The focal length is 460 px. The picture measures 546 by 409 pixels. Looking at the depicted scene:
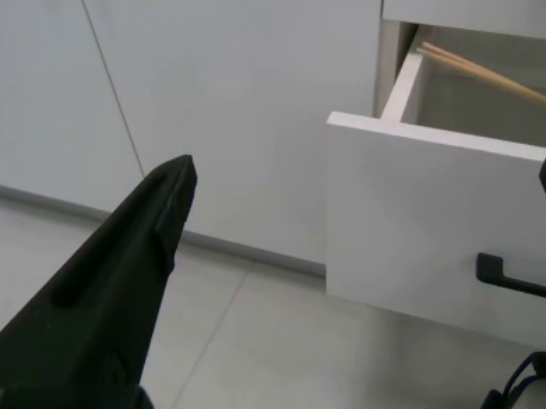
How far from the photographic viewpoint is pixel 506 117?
2.025ft

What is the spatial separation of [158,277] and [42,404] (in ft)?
0.13

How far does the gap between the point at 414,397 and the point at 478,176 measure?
0.50 meters

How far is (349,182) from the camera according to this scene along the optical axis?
0.37m

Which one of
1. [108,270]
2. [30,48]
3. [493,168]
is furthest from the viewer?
[30,48]

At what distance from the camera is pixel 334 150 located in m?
0.35

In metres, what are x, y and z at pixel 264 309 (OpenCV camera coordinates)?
(-0.012, 0.184, 0.816)

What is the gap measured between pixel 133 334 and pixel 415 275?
356mm

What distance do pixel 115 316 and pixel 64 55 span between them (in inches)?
27.00

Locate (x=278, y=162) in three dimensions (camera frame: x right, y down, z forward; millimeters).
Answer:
(10, -60, 652)

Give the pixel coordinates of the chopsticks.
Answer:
(495, 80)

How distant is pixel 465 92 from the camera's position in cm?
65.9

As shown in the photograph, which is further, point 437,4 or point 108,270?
point 437,4

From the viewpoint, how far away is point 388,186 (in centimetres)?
35.4

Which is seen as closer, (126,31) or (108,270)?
(108,270)

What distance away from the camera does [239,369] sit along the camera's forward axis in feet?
2.48

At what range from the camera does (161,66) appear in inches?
24.56

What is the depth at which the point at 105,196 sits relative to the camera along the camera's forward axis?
855 mm
